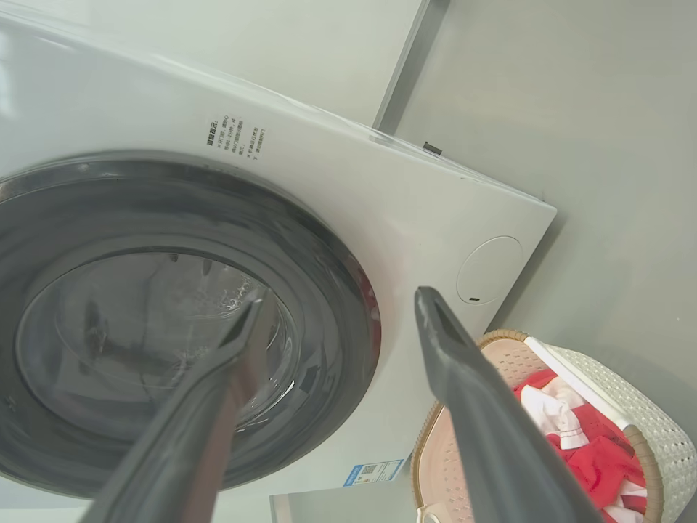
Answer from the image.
- What distance is the spot at (9, 27) from the camera at?
- 26.7 cm
- Camera distance of the spot at (393, 360)?
- 52.7 cm
- Give me the depth of the spot at (592, 38).
- 54.7 cm
- Q: distance between the spot at (475, 212) and the spot at (9, 27)?
- 46.5 cm
- Which of the two, the spot at (37, 317) or the spot at (149, 304), is further from the camera?
- the spot at (149, 304)
